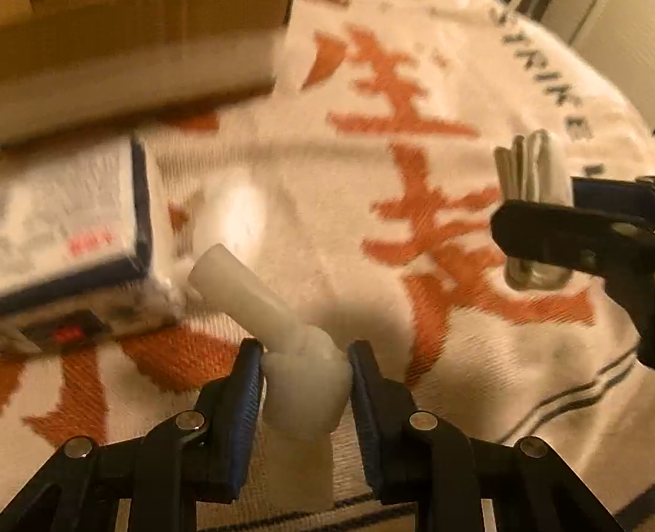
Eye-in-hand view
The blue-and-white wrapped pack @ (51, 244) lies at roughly 118 mm from the camera.
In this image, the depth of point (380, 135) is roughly 258 mm.
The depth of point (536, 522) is 48 mm.
